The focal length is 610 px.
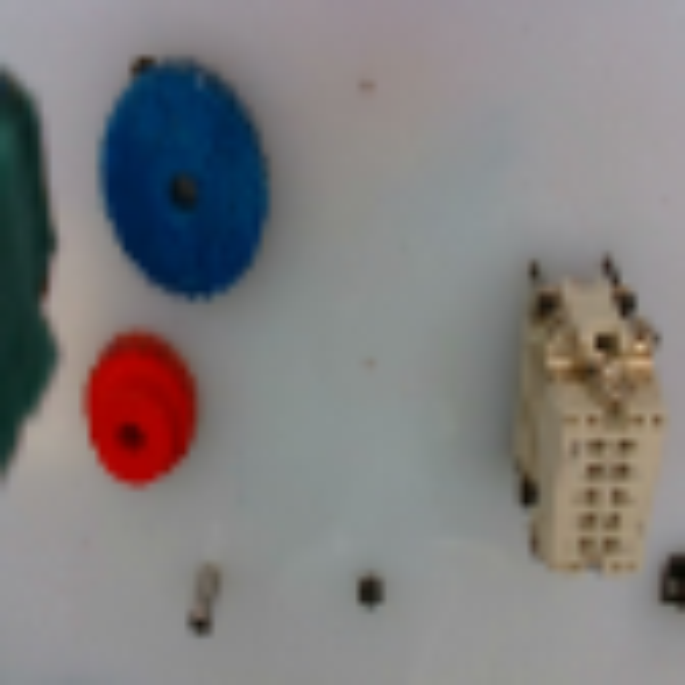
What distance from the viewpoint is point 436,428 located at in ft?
0.922

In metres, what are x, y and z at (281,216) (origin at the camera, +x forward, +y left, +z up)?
(0.261, 0.028, 0.056)

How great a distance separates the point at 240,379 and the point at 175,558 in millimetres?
115

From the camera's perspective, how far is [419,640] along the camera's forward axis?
313 mm

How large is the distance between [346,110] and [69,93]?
13.3 centimetres

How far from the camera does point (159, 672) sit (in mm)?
340

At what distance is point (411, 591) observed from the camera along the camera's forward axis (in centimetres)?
30.4

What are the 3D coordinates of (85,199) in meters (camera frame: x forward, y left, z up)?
(0.271, 0.123, 0.069)

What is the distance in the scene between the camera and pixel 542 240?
258 millimetres

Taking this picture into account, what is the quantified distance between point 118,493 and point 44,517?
0.183 ft

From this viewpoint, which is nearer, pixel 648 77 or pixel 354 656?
pixel 648 77

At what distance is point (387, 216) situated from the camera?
257mm

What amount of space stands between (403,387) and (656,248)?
0.131 metres

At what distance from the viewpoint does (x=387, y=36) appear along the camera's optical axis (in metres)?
0.233

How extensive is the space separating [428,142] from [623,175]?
8.7 cm

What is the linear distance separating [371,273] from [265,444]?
0.095m

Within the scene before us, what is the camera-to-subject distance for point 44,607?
1.121 ft

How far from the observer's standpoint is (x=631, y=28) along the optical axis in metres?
0.226

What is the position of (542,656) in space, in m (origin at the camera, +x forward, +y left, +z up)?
(0.313, -0.112, -0.177)
